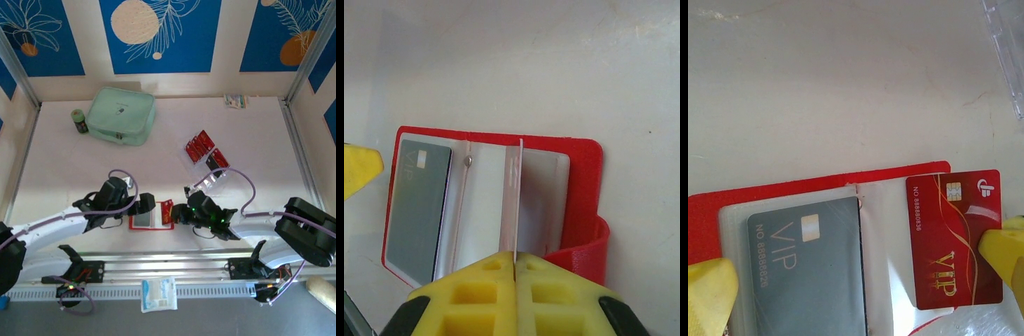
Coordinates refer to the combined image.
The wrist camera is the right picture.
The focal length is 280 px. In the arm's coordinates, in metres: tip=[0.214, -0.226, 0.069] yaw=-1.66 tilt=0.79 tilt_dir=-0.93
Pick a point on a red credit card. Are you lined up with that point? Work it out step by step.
Red credit card: pixel (953, 239)
Going straight down, the gripper lands at: (821, 249)
Error right in the picture ~ 0.082 m
Error up in the picture ~ -0.006 m (as if seen from straight overhead; perspective puts the point's pixel above the landing spot)
Picture right, in the arm's axes = (cos(yaw), sin(yaw)) = (cos(-1.66), sin(-1.66)) = (-0.089, -0.996)
Picture up, in the arm's axes = (-sin(yaw), cos(yaw)) = (0.996, -0.089)
Move = error right * picture right + error up * picture up = 0.082 * (-0.089, -0.996) + (-0.006) * (0.996, -0.089) = (-0.013, -0.081) m
New position = tip + move = (0.214, -0.226) + (-0.013, -0.081) = (0.201, -0.307) m
Length of the move = sqrt((-0.013)**2 + (-0.081)**2) = 0.082 m
Lined up (within 0.02 m)? 0.082 >= 0.02, so no
